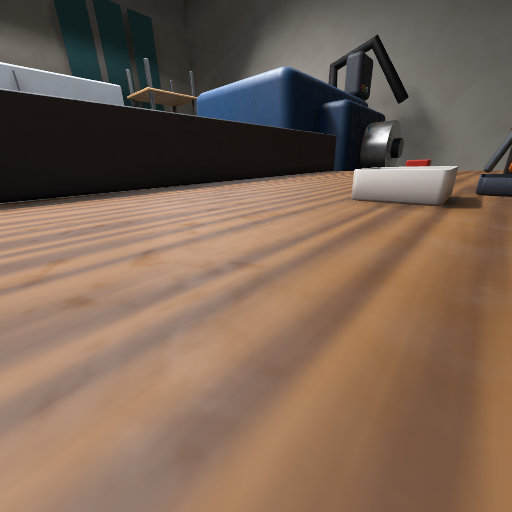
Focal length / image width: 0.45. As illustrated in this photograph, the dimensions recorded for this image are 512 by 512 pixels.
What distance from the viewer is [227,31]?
4547mm

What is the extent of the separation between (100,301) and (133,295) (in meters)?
0.016

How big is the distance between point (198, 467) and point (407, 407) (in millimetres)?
57

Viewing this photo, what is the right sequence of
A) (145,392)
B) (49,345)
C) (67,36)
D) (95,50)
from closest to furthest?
1. (145,392)
2. (49,345)
3. (67,36)
4. (95,50)

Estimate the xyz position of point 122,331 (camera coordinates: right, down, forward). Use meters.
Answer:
(-0.056, 0.032, 0.102)

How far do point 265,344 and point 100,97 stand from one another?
10.399ft

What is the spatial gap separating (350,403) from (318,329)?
33 mm

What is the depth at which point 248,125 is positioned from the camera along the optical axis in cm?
99.3

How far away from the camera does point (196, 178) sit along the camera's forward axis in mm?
862

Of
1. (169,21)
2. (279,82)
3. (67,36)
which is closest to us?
(279,82)

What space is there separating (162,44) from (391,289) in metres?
6.674

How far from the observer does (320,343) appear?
0.302 feet

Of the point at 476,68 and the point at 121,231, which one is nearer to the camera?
the point at 121,231

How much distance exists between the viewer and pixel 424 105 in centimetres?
302.8

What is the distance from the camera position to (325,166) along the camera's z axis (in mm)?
1556

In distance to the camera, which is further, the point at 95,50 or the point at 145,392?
the point at 95,50

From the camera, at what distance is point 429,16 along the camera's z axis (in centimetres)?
278.0

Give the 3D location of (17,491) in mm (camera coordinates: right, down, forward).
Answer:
(-51, 51, 52)

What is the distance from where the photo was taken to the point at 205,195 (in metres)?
0.547

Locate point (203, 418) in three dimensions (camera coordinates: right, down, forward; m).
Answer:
(-0.014, 0.044, 0.066)

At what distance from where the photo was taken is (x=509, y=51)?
2481 millimetres

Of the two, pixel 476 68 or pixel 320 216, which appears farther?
pixel 476 68

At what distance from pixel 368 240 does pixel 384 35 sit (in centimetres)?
429.1
